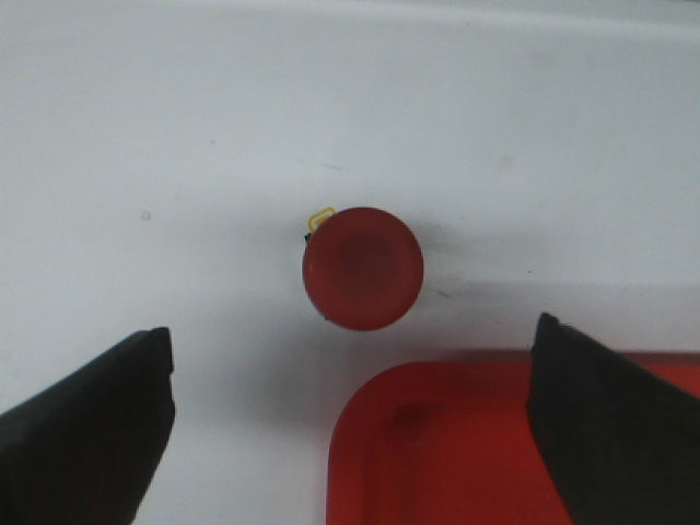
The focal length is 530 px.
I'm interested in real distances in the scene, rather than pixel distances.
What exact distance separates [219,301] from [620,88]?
216 millimetres

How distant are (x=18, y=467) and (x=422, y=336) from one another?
7.59 inches

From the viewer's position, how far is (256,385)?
0.23m

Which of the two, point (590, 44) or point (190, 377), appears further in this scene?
point (590, 44)

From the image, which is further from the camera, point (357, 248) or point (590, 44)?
point (590, 44)

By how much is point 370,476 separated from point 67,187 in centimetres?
17.9

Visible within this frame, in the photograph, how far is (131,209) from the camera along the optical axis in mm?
236

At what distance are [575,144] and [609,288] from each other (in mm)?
70

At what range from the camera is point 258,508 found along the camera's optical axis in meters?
0.23

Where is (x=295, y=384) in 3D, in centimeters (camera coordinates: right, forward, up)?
(-2.4, 23.7, -6.4)

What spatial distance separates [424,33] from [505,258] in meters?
0.11

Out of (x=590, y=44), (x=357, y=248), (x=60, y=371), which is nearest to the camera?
(x=357, y=248)

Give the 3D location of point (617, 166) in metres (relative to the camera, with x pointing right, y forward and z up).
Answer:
(0.128, 0.260, 0.034)

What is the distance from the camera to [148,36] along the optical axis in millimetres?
242

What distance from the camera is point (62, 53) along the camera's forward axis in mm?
238

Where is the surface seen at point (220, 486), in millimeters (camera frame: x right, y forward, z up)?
(-56, 230, -106)

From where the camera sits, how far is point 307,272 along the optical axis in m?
0.17

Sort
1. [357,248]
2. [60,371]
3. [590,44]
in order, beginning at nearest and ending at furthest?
[357,248]
[60,371]
[590,44]

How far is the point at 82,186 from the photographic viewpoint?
234 millimetres

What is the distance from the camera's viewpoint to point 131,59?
24.0 centimetres

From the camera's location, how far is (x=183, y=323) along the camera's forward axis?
0.23m

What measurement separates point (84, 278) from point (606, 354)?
213 millimetres
